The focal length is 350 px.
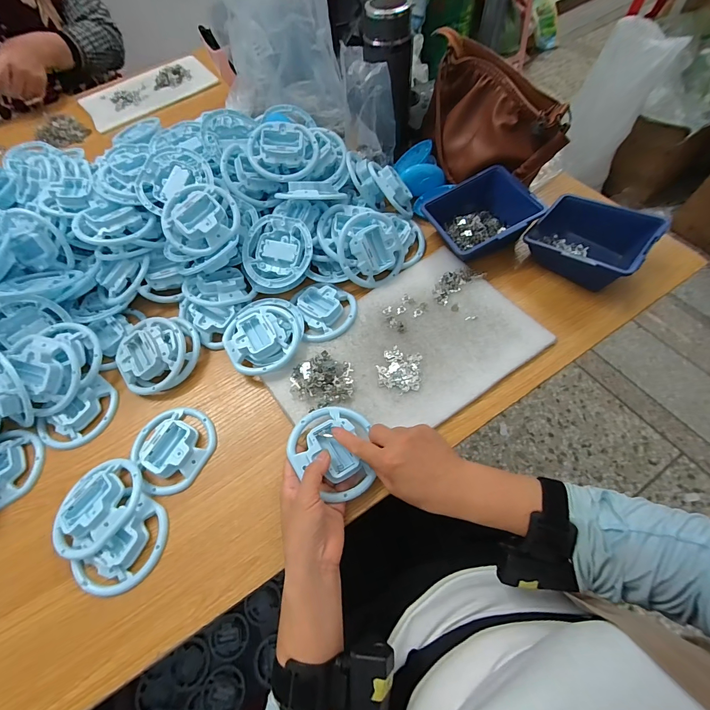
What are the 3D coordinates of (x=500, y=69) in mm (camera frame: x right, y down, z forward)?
(203, -398, 484)

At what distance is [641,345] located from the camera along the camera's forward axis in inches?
44.61

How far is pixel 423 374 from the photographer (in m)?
0.442

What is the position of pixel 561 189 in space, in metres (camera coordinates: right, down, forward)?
(0.346, -0.277, 0.581)

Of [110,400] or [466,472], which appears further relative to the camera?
[110,400]

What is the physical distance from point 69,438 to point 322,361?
0.333 metres

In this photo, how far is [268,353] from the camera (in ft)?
1.489

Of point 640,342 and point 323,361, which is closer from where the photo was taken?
point 323,361

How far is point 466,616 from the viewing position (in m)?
0.342

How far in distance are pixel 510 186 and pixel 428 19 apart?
63.34 inches

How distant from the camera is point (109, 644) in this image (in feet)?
1.121

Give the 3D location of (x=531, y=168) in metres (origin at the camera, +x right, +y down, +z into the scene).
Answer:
(0.260, -0.276, 0.512)

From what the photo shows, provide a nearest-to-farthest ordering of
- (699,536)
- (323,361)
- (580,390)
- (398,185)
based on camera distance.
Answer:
1. (699,536)
2. (323,361)
3. (398,185)
4. (580,390)

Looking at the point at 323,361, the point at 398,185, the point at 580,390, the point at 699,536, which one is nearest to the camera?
the point at 699,536

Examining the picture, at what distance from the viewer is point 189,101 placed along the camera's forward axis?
0.807 m

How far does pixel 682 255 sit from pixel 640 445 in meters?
0.763

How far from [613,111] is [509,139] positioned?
103.4cm

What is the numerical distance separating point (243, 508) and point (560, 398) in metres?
1.062

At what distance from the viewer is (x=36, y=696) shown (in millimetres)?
329

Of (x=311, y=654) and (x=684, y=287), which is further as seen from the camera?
(x=684, y=287)

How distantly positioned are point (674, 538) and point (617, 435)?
94.8cm

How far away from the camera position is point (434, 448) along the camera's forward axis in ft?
1.108

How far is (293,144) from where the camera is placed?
1.631ft
